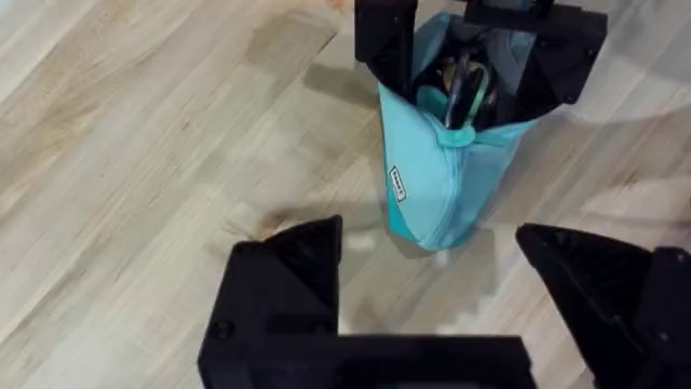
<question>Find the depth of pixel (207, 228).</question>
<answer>0.408 meters</answer>
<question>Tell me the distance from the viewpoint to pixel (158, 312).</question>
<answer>0.400 meters</answer>
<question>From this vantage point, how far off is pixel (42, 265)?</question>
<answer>0.409 meters</answer>
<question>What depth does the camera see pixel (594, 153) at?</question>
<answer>0.406 meters</answer>
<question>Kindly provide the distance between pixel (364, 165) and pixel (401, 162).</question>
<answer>0.059 meters</answer>
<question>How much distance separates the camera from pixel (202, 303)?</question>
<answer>0.400 meters</answer>
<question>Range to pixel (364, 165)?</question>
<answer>0.411 meters</answer>
